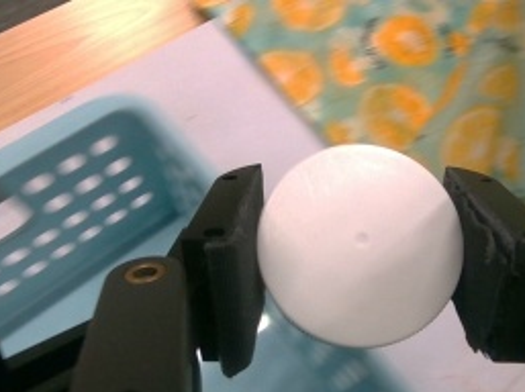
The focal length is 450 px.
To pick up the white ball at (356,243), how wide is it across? 0.038 metres
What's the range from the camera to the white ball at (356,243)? 0.078 metres
